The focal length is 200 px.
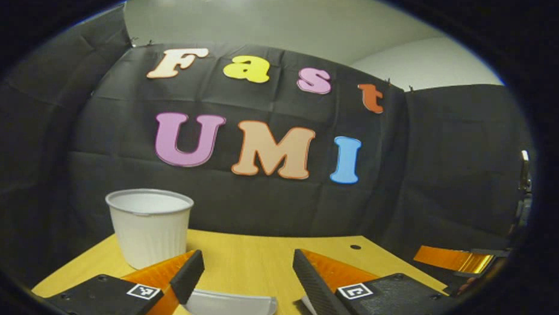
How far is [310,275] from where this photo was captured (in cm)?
9.1

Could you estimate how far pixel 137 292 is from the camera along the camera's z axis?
0.05 metres

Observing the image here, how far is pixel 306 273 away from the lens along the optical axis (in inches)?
3.83

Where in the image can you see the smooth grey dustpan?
(230, 308)

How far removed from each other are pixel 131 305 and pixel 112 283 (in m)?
0.02

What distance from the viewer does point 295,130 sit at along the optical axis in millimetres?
688

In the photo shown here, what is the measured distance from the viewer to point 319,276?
86 millimetres

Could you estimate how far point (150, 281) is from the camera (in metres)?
0.06

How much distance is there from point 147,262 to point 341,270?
0.37m

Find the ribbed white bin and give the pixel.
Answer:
[149, 225]

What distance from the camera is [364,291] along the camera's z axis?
6.0 cm

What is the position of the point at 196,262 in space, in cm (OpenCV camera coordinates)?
(-5.7, 8.4, 10.7)

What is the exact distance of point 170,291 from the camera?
64 mm

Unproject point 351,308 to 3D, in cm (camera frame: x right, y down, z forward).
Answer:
(3.3, 6.6, 5.0)
